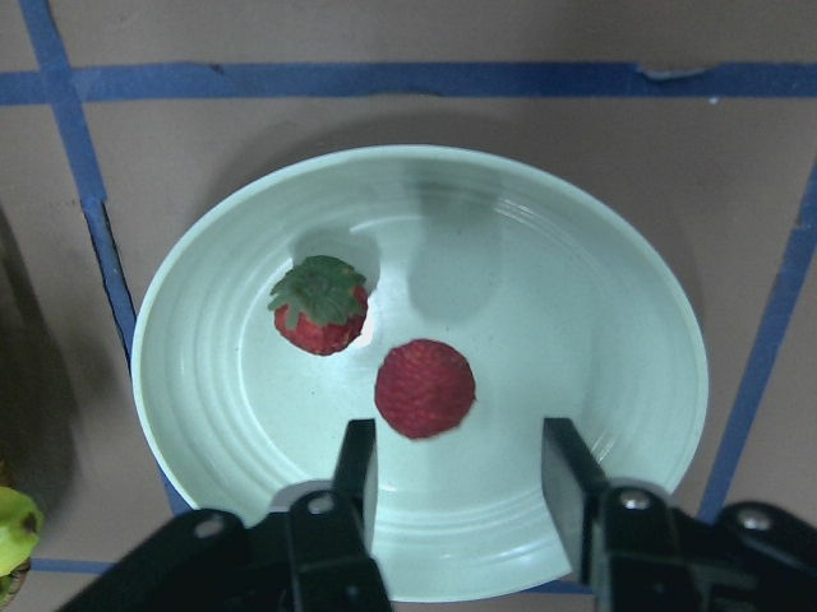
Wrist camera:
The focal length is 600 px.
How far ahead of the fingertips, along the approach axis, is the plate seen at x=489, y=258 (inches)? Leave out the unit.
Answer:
2
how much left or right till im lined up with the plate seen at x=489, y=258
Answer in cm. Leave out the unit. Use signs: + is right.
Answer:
+1
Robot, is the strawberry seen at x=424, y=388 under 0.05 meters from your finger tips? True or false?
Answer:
True
